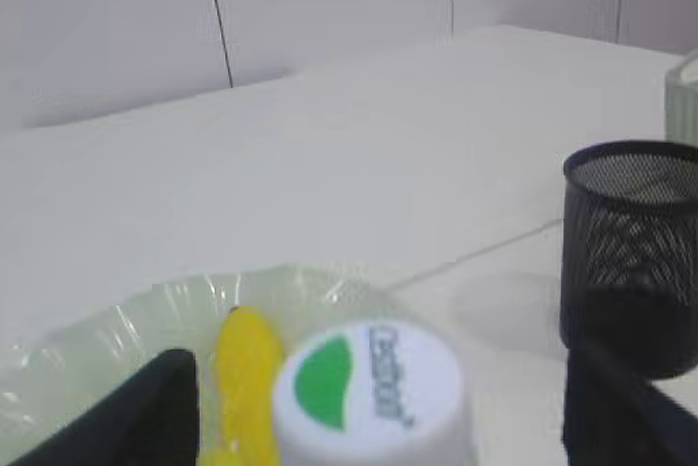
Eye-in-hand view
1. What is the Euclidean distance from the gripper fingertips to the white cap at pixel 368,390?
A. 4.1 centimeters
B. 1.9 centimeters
B
